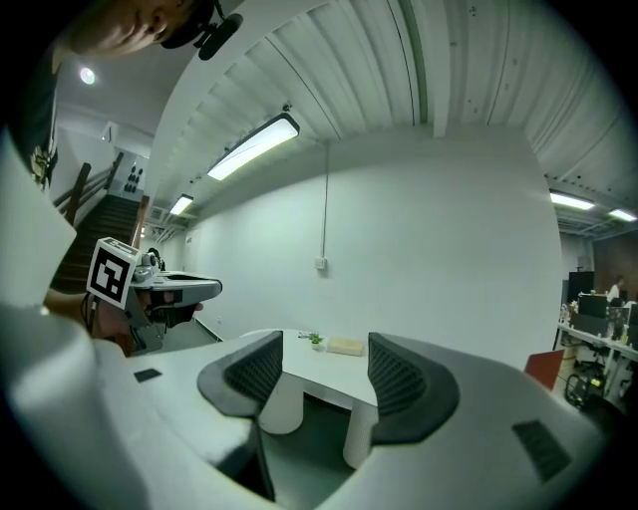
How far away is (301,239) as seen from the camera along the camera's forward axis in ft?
4.520

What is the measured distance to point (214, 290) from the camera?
211 mm

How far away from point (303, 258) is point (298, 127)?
1.061 meters

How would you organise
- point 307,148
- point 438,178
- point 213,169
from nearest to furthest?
point 438,178
point 213,169
point 307,148

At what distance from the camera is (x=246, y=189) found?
77.40 inches

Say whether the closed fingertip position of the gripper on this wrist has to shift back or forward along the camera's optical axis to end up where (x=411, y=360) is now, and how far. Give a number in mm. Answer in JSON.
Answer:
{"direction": "back", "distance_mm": 42}

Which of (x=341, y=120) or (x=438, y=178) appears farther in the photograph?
(x=341, y=120)

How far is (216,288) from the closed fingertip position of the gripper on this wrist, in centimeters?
19.2

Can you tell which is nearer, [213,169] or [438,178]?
[438,178]

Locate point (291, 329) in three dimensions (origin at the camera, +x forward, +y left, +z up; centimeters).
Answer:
(130.3, 26.4, -67.1)

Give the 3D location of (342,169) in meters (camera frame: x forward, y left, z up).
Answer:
(1.258, -0.204, 0.798)

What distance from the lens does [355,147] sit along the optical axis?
4.015ft

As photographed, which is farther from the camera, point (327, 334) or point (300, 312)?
point (300, 312)

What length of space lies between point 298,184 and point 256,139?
0.619 metres

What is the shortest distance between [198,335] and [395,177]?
141.25 inches

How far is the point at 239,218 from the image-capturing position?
1941mm

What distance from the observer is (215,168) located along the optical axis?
1.241m

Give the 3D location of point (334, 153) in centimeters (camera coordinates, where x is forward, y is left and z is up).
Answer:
(132.2, -14.2, 102.5)

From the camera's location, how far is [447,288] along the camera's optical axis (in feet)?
2.617

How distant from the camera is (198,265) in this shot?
8.312 ft

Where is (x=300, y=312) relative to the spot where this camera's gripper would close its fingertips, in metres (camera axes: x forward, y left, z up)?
(1.185, 0.168, -0.443)

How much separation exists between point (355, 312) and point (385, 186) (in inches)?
39.22

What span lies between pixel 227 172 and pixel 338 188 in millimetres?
1186

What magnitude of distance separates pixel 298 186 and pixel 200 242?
2.523 meters

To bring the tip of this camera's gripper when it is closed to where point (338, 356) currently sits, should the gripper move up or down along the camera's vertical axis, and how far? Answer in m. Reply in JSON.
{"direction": "down", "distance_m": 0.565}

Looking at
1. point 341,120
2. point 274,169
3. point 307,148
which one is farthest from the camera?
point 274,169

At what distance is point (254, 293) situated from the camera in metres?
1.607
